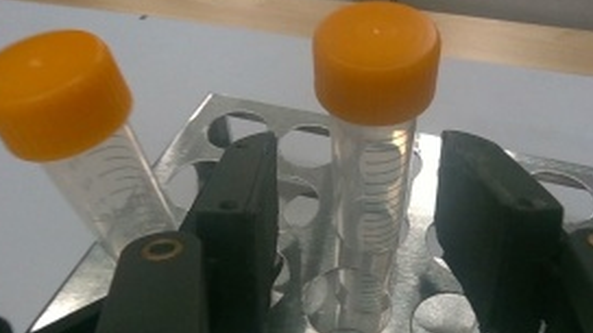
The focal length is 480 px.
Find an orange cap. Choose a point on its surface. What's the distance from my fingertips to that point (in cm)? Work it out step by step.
Where the fingertips would meet: pixel (361, 203), depth: about 11.2 cm
Orange cap: pixel (51, 90), depth: about 6.8 cm
Ahead = object depth - fingertip depth = 6.8 - 11.2 = -4.4 cm
Right of the fingertips: about -4.8 cm
Down from the fingertips: about -1.9 cm
Distance = sqrt(ahead^2 + right^2 + down^2) = sqrt((-4.4)^2 + (-4.8)^2 + (-1.9)^2) = 6.8 cm
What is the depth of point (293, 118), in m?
0.15
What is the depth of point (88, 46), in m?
0.07
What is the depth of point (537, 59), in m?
0.34
